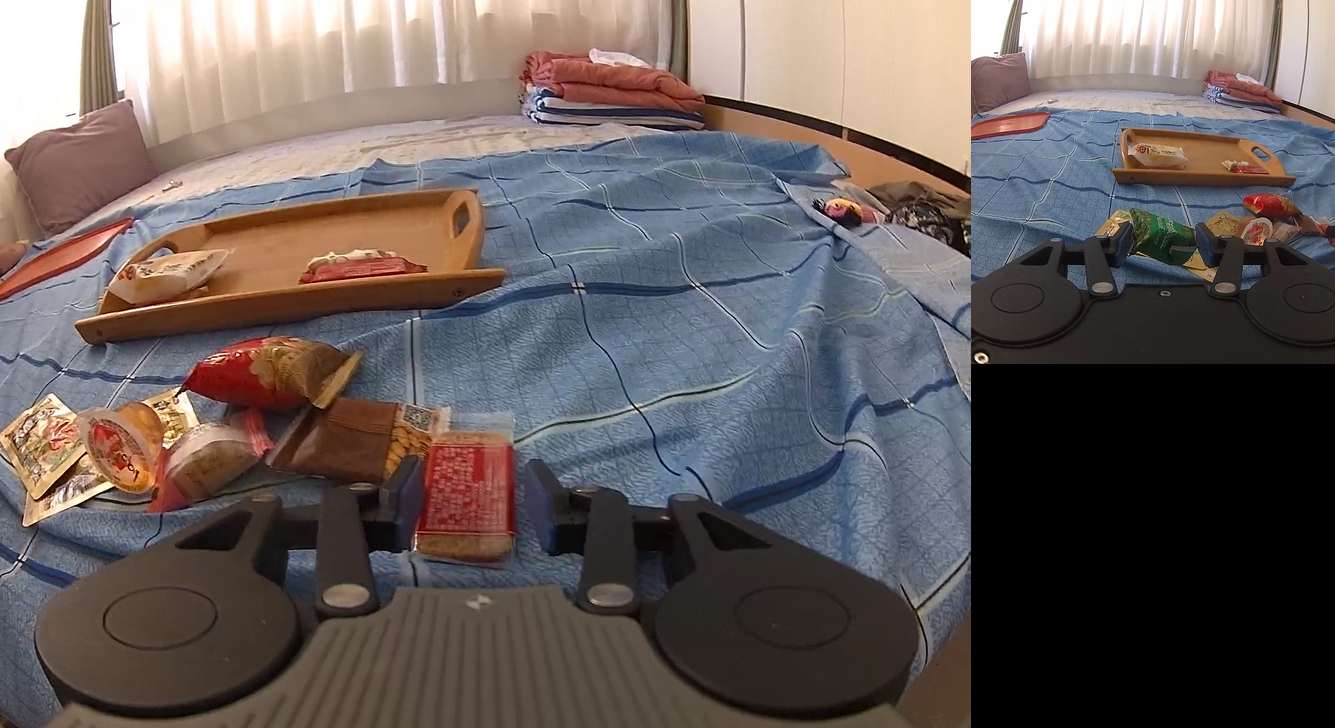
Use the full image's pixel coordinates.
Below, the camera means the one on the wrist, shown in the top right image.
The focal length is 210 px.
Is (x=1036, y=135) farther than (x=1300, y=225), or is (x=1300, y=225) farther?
(x=1036, y=135)

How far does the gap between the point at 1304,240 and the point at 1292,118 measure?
144.3cm

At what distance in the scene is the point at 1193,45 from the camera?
1.429 metres

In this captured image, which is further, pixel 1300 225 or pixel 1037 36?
pixel 1037 36

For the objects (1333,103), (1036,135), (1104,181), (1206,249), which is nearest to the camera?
(1206,249)

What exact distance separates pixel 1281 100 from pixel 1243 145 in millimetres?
1279

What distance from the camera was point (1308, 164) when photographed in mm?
499

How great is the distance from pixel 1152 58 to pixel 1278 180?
4.860 feet

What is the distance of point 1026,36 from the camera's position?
1.190 m

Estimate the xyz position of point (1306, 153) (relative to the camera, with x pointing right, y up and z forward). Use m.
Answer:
(0.550, 0.100, 0.600)

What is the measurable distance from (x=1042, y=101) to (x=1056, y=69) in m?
0.560

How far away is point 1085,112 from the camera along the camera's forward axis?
0.690 meters

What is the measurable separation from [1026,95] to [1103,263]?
1.761 m

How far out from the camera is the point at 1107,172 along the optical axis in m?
0.360

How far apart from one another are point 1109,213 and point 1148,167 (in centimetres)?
13.0

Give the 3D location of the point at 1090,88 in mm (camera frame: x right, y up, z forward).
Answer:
(-514, 754, 1533)

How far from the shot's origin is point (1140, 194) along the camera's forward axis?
314 mm

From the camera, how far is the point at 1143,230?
0.442 feet

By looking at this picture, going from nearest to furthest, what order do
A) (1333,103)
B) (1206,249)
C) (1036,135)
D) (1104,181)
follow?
(1206,249)
(1104,181)
(1036,135)
(1333,103)

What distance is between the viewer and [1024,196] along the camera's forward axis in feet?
0.873

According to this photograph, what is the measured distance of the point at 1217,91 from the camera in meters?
1.381

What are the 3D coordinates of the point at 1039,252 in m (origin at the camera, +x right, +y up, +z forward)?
(-0.053, -0.033, 0.082)

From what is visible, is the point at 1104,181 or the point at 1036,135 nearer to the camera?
the point at 1104,181
